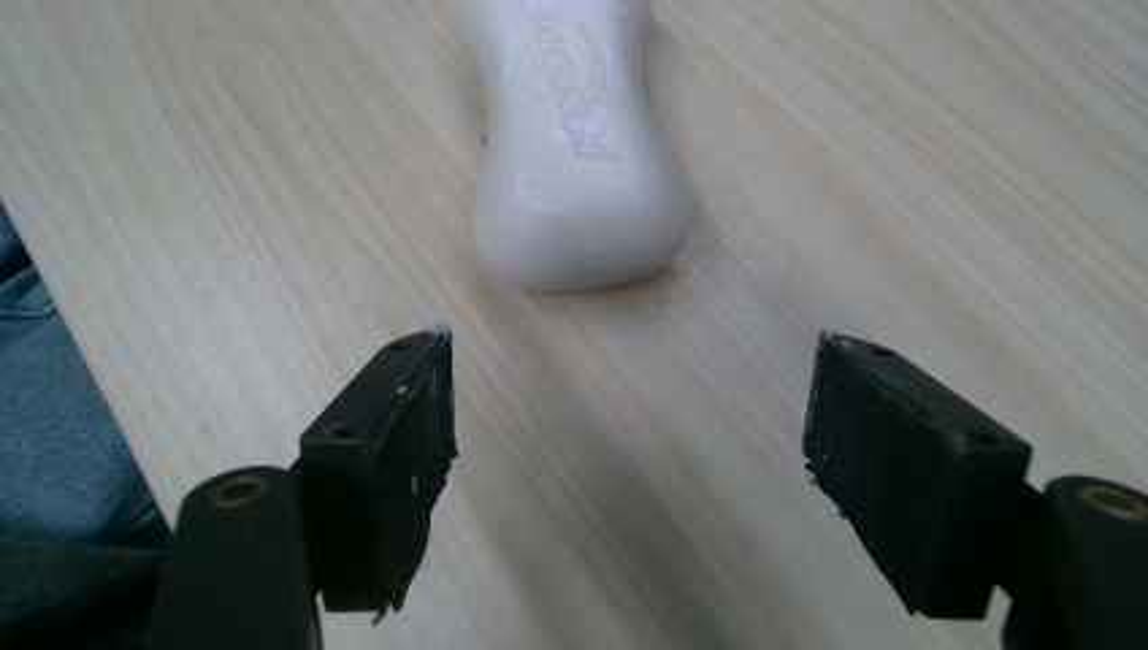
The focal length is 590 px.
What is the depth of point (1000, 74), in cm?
16.6
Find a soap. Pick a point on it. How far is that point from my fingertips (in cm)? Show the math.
Where the fingertips would meet: at (619, 359), depth ≈ 11.2 cm
Soap: at (580, 150), depth ≈ 12.9 cm
Forward = object depth - fingertip depth = 12.9 - 11.2 = 1.7 cm
Right of the fingertips ≈ -0.7 cm
Down from the fingertips ≈ -4.5 cm
Total distance = √(forward² + right² + down²) = √(1.7² + (-0.7)² + (-4.5)²) = 4.9 cm
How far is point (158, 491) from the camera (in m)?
0.142
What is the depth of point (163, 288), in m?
0.156
